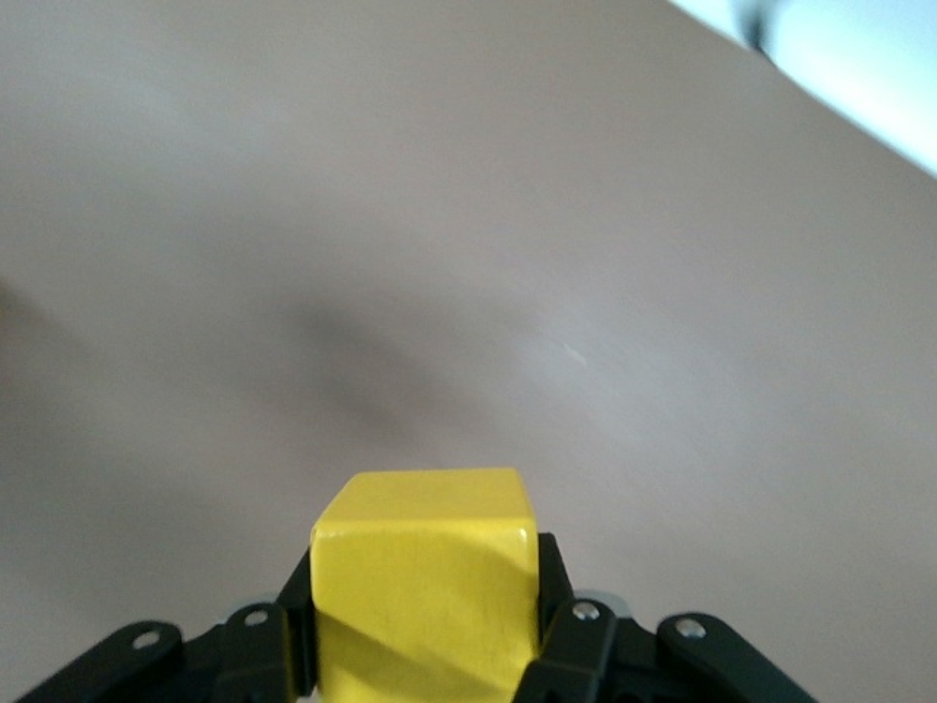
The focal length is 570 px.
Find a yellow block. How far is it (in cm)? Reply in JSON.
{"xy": [425, 555], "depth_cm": 12.5}
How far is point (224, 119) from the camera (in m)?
0.353
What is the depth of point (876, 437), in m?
0.347
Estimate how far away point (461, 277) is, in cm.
35.2
